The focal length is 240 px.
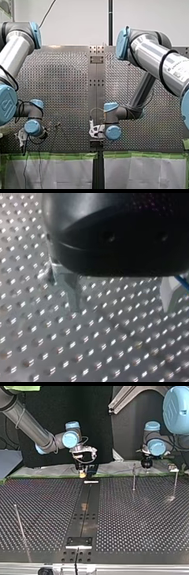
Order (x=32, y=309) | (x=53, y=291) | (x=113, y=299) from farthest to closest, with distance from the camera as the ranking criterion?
1. (x=113, y=299)
2. (x=53, y=291)
3. (x=32, y=309)

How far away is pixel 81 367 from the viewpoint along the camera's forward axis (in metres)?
0.22

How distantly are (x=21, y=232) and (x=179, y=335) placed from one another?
227 mm

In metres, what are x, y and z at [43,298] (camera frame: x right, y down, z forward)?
(-0.053, 0.011, 0.252)

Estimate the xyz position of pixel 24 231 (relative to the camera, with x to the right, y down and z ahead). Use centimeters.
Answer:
(-8.5, -6.8, 29.6)

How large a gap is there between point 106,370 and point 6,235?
0.19 metres

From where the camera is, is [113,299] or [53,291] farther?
[113,299]

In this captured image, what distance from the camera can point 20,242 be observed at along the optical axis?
0.932 ft

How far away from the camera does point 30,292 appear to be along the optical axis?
0.820 ft

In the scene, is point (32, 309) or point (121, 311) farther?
point (121, 311)

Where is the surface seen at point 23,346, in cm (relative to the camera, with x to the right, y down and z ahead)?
(-6.4, 5.3, 21.6)

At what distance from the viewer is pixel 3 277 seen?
0.25 metres

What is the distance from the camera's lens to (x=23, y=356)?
0.692ft

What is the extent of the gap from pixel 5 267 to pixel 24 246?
1.54 inches

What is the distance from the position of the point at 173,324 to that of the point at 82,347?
126mm

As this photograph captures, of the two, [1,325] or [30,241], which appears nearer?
[1,325]

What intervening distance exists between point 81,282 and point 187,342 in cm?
14.7

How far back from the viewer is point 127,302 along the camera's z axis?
0.943 feet

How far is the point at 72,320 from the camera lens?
9.79 inches

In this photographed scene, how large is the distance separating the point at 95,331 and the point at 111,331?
19mm

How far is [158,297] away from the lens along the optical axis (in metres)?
0.31

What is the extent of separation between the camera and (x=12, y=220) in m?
0.30

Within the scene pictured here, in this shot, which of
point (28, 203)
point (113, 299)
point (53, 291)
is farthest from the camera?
point (28, 203)
